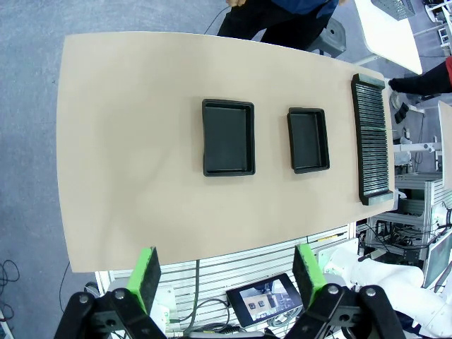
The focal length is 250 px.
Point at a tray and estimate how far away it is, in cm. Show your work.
Location: (228, 120)
Edge pixels: (227, 100), (229, 175)
Size in pixels = √((229 - 227)² + (175 - 100)²) = 75 px
Actual size ≈ 19.0 cm
Distance = focal length × actual size / size in pixels = 250 × 19.0 / 75 = 63.3 cm
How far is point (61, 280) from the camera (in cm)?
122.8
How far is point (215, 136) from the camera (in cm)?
64.4
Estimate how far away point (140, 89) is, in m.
0.571
